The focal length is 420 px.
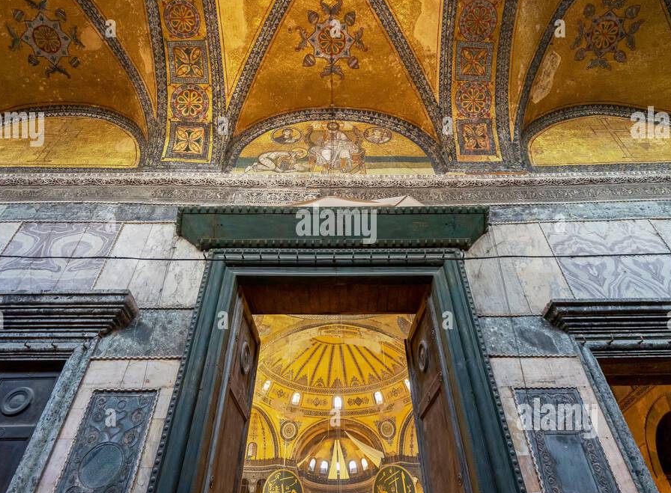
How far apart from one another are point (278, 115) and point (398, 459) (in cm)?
1317

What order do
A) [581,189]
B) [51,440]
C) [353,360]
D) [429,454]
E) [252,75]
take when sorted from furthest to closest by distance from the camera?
[353,360]
[252,75]
[581,189]
[429,454]
[51,440]

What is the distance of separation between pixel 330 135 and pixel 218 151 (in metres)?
1.57

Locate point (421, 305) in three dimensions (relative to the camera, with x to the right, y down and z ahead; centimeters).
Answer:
(90, 62, 438)

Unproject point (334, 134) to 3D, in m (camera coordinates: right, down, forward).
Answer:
(-0.02, -1.58, 5.98)

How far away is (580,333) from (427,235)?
63.0 inches

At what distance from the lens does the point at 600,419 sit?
3.18 m

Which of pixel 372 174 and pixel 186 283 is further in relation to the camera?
pixel 372 174

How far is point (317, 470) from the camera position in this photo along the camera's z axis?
16.8 m

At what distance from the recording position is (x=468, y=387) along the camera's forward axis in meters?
3.32

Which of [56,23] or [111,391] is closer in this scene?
[111,391]

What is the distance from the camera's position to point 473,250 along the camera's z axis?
4326 millimetres

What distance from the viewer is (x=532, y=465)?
2965 millimetres

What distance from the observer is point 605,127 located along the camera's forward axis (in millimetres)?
6024

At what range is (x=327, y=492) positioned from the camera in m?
16.8

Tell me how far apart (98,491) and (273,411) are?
40.9 ft

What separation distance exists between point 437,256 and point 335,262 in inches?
40.0

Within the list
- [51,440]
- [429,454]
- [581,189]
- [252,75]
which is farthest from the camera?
[252,75]

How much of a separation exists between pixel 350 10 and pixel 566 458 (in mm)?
5524

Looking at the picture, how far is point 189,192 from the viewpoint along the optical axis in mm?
4934

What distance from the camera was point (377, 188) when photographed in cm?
510

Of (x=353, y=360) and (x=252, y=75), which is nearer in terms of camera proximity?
(x=252, y=75)

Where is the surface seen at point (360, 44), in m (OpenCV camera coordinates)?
(0.34, -2.75, 5.80)
